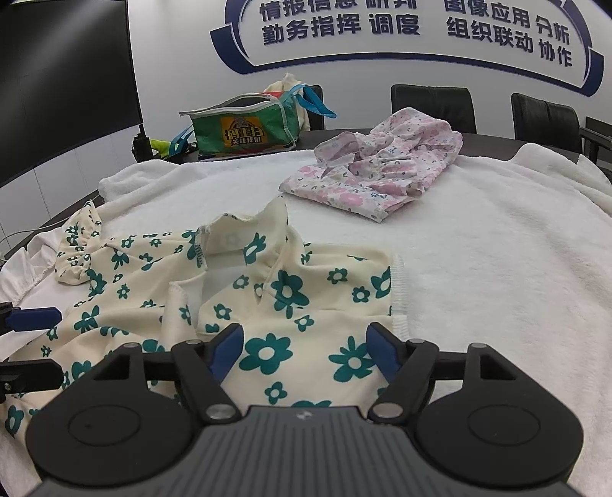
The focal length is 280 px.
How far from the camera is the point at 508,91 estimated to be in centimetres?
173.6

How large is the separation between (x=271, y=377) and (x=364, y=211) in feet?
0.66

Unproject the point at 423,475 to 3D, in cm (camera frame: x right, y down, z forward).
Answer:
(2.0, 3.6, 3.5)

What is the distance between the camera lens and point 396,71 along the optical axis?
6.496 ft

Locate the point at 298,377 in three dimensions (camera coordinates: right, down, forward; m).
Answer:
(-0.004, 0.062, 0.142)

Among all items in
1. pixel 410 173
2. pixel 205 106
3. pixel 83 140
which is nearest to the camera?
pixel 410 173

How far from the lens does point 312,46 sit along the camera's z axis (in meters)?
2.02

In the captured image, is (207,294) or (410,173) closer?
(207,294)

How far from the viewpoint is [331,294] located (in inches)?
7.33

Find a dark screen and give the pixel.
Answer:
(65, 76)

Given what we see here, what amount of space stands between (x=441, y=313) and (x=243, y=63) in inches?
114.79

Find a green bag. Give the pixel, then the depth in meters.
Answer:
(248, 130), 0.644 meters

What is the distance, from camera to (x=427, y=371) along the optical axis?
0.07 meters

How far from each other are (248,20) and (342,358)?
3.02 m

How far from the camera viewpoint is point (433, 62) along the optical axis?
1.84 metres

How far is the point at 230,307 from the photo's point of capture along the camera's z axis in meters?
0.19

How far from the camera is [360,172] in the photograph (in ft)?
1.21

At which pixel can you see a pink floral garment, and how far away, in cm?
(378, 168), 36.1 cm

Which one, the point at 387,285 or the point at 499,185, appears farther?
the point at 499,185

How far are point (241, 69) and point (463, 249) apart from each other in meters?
2.86
